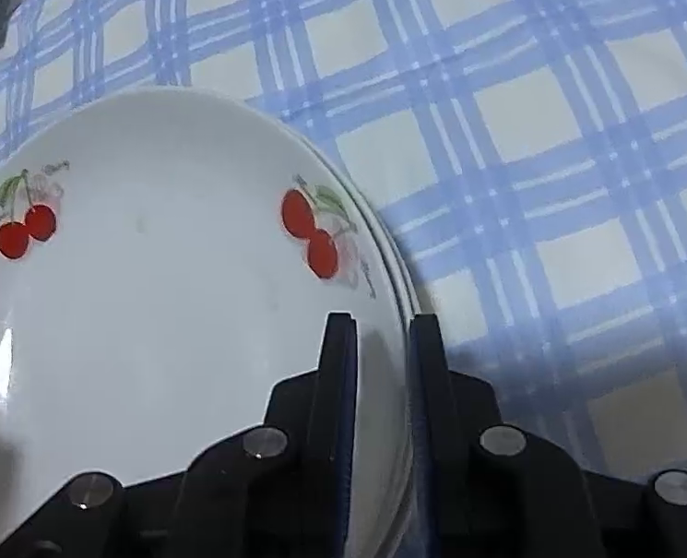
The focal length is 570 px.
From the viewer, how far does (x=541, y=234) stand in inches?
6.54

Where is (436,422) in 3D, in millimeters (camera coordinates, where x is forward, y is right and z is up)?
(89, 15, -23)

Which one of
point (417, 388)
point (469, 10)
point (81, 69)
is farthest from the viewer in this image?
point (81, 69)

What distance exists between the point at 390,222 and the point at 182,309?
7.4 centimetres

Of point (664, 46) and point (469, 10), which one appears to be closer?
point (664, 46)

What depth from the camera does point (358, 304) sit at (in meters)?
0.150

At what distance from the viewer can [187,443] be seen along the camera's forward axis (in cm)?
17.4

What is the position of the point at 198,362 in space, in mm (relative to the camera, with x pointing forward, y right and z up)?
(178, -46, -28)

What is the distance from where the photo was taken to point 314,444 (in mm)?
85

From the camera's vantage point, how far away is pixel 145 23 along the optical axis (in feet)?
0.772

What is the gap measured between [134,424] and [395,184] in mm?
120

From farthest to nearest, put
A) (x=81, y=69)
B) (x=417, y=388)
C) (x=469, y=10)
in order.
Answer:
(x=81, y=69)
(x=469, y=10)
(x=417, y=388)

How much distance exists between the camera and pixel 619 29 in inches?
6.62

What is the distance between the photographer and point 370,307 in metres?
0.145

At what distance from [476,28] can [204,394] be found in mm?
156

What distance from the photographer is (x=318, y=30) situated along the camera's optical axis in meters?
0.204

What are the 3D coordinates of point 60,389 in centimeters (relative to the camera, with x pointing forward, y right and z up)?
(19.0, -10.4, -4.4)

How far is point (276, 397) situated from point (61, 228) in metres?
0.144

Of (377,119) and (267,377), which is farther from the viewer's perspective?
(377,119)

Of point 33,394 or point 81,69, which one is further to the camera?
point 81,69

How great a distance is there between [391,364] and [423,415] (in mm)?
44

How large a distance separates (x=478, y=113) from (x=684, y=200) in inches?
2.92

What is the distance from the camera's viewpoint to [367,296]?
14.5cm
